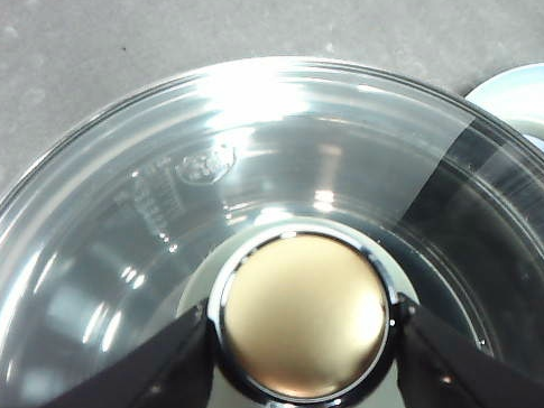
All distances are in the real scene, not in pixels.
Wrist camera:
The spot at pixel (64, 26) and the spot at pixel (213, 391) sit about 37.1 cm from each other.
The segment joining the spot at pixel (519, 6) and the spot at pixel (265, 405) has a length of 41.9 cm.
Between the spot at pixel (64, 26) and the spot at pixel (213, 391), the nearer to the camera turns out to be the spot at pixel (213, 391).
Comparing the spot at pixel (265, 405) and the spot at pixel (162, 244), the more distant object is the spot at pixel (162, 244).
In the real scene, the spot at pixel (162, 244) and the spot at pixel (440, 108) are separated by 14.0 cm, point to point.
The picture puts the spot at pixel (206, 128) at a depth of 22.1 cm.
